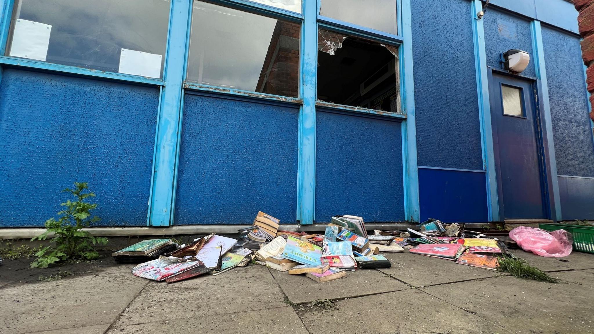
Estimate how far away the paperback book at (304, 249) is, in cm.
239.1
